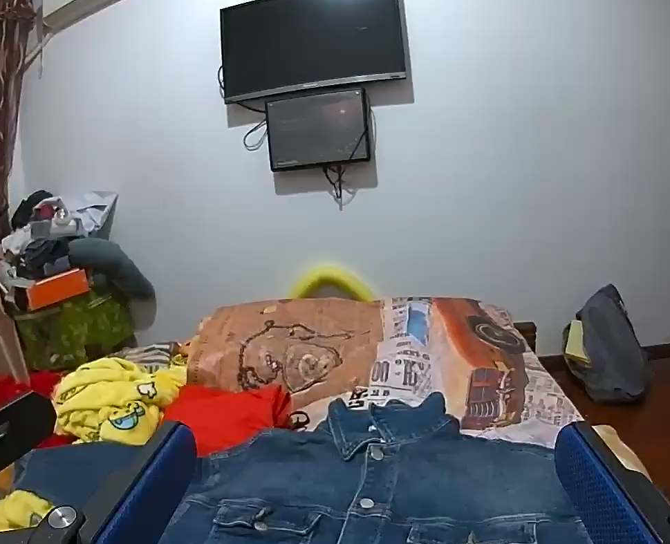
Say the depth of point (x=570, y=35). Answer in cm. roughly 134.9 cm
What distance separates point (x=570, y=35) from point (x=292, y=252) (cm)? roughly 147.9 cm
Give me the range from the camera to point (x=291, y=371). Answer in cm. roughly 85.0 cm
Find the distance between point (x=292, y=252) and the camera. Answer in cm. roughly 173.6 cm
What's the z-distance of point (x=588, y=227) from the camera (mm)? roughly 1524 mm
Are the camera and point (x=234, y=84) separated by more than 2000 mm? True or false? false
